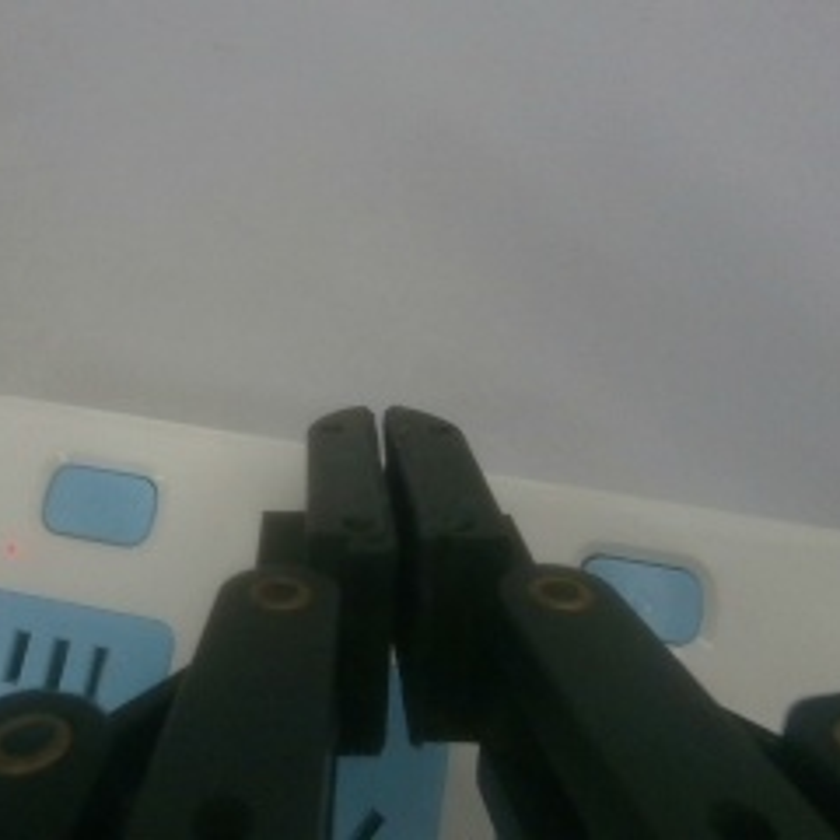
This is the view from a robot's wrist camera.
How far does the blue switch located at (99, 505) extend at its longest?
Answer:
18 mm
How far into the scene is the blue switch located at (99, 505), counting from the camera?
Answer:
121 mm
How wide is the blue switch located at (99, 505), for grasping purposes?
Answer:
11 mm
